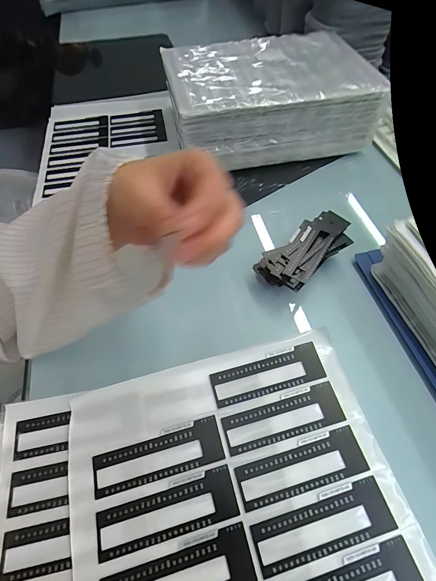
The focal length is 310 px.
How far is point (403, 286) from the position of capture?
31.3 centimetres

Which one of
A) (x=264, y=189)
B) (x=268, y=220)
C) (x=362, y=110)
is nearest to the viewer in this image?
(x=362, y=110)

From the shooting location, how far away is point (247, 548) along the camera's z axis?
7.39 inches

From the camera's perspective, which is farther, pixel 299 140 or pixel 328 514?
pixel 299 140

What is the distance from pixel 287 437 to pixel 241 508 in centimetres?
5.4

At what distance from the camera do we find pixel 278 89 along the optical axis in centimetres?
40.0

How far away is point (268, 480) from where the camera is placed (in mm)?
207

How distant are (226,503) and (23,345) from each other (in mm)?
219

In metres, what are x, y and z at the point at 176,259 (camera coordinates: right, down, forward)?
(-0.023, -0.017, 0.173)

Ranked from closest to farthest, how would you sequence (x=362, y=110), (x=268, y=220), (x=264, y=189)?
(x=362, y=110)
(x=264, y=189)
(x=268, y=220)

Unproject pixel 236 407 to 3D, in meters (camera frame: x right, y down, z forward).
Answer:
(0.014, 0.086, 0.232)

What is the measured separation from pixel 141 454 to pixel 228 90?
40.5 cm

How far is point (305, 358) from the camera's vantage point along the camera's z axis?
0.815 feet

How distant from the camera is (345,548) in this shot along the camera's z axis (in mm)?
187

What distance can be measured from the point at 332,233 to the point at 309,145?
175 millimetres

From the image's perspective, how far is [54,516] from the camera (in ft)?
0.650

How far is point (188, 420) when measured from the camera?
0.745 feet

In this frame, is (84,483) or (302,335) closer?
(84,483)

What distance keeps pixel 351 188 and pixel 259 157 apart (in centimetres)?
17.8

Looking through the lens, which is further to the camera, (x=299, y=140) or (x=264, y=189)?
(x=264, y=189)

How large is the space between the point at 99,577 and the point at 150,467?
0.197ft

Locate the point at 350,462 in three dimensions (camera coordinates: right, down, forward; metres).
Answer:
(0.089, 0.116, 0.212)

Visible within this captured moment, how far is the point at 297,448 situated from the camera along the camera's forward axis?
0.713ft
